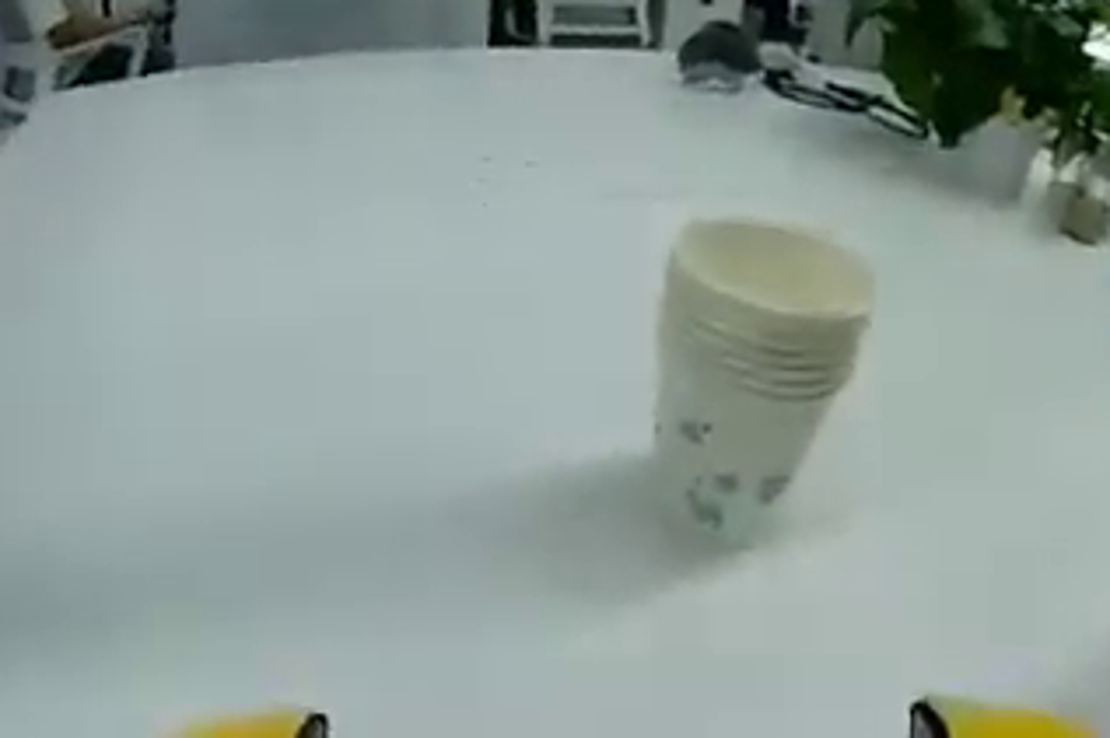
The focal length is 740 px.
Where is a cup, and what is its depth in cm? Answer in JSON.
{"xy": [761, 320], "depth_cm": 22.7}
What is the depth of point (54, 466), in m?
0.267
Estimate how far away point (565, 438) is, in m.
0.338
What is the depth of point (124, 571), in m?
0.234
